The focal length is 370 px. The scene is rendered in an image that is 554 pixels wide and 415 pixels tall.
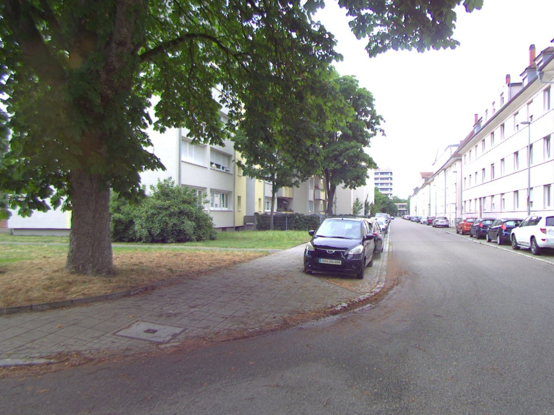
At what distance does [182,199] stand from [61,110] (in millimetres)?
13621

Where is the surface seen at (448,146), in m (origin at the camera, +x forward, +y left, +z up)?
(63.97, -30.23, 10.37)

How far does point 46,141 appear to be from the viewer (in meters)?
6.38

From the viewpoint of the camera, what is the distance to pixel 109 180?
6.29m

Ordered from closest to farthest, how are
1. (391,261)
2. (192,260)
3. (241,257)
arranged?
(192,260) → (241,257) → (391,261)

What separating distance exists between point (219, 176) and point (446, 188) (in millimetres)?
50343

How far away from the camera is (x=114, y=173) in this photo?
635 centimetres

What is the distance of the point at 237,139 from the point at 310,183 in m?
21.3

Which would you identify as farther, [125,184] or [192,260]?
[192,260]

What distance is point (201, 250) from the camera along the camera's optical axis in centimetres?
1259

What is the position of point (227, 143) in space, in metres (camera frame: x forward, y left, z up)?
(28.58, 3.75, 4.67)

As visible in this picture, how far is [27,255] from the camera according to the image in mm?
11095

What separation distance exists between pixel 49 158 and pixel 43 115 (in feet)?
2.27

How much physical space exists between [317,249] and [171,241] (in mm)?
9902

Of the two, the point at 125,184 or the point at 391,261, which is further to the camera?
the point at 391,261

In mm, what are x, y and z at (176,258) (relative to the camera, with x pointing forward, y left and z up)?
(10289, 2727, -1353)

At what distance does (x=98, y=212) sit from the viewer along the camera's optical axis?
739cm

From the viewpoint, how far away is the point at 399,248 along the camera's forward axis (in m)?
16.9

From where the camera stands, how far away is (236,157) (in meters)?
30.5

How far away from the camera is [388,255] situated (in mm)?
14475

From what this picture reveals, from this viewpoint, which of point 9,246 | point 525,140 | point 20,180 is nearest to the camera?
point 20,180

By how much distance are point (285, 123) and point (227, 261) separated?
171 inches

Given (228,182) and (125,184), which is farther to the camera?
(228,182)
